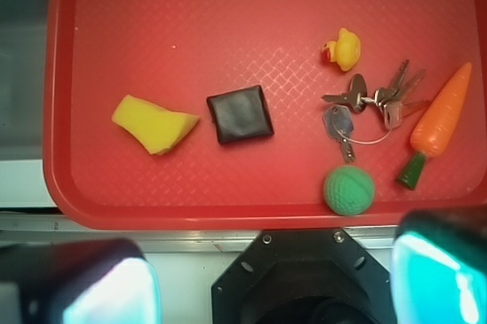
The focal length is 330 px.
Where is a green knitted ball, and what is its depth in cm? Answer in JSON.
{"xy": [349, 189], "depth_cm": 27.3}
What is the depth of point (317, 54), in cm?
30.9
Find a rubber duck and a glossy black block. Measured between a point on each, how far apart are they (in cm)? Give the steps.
Rubber duck: pixel (345, 50), depth ≈ 29.3 cm
Glossy black block: pixel (239, 114), depth ≈ 28.9 cm
Gap across the image ≈ 11.1 cm
Depth gap = 29.3 - 28.9 = 0.4 cm
Straight-line distance = √(gap across the image² + depth gap²) = √(11.1² + 0.4²) = 11.1 cm
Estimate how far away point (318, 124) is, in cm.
30.4
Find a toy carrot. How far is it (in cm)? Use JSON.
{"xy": [437, 114], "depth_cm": 29.1}
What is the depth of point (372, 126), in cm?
30.3
